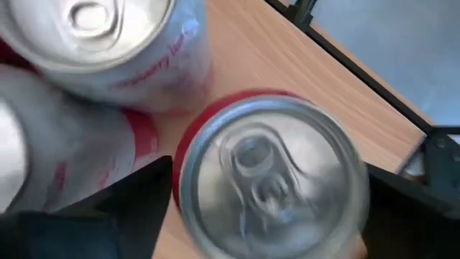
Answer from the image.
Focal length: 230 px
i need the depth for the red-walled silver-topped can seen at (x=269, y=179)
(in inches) 2.7 inches
